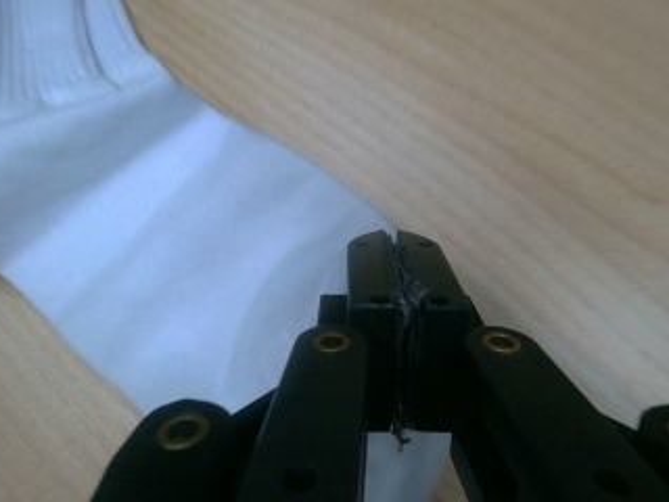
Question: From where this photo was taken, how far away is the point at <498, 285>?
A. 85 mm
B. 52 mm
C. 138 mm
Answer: C. 138 mm

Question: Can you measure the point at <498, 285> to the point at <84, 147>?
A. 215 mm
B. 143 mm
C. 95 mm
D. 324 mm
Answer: B. 143 mm

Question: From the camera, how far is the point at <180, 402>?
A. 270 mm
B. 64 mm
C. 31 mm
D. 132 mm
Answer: B. 64 mm

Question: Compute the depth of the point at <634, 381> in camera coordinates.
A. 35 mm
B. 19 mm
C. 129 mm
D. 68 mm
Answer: C. 129 mm

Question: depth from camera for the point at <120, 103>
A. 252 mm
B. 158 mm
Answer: B. 158 mm

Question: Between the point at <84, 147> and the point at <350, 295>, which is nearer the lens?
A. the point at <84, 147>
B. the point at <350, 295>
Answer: B. the point at <350, 295>

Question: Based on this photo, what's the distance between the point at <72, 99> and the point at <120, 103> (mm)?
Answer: 18 mm.

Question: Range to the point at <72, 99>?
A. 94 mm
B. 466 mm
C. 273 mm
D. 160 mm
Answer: D. 160 mm

